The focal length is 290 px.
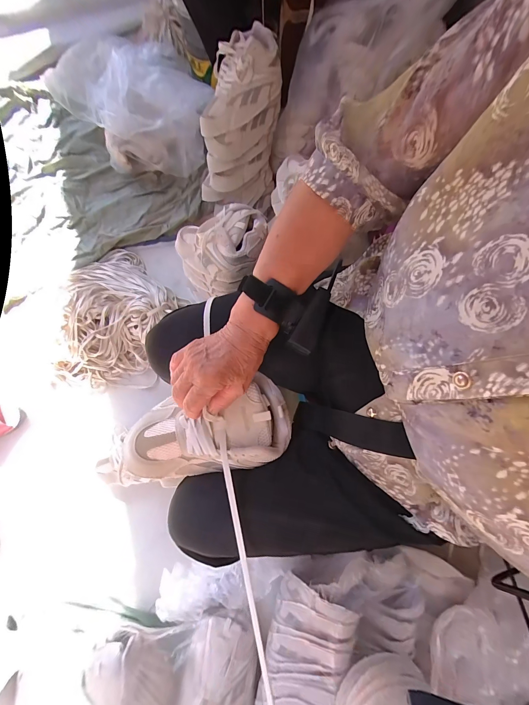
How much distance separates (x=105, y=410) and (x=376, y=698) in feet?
2.631

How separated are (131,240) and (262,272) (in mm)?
771

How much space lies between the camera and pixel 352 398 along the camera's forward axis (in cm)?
29.5

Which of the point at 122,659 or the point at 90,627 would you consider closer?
the point at 122,659

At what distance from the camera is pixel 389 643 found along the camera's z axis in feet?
1.734

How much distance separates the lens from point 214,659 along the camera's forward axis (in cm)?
58.7

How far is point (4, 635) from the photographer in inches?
26.28

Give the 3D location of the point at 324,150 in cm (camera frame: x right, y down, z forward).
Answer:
(5.0, -16.8, 24.1)

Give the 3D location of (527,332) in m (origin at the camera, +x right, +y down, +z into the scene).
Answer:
(0.137, -0.010, 0.152)

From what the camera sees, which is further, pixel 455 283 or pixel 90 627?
pixel 90 627

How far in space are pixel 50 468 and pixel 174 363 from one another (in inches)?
29.42

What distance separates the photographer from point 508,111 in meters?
0.142

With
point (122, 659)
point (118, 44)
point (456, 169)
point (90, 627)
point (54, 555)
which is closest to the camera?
point (456, 169)

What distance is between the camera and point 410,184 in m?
0.233

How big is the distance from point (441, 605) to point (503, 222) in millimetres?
717

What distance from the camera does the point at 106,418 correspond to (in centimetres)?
81.2

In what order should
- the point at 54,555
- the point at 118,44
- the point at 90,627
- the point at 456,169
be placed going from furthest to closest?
the point at 118,44 → the point at 54,555 → the point at 90,627 → the point at 456,169

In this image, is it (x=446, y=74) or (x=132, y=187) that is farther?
(x=132, y=187)

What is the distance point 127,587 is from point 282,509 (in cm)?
67.2

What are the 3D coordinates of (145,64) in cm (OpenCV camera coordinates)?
(-35.3, -85.4, 86.0)

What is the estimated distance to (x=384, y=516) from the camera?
316 mm

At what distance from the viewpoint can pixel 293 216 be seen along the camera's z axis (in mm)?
269

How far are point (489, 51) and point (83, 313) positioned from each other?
85.3 centimetres
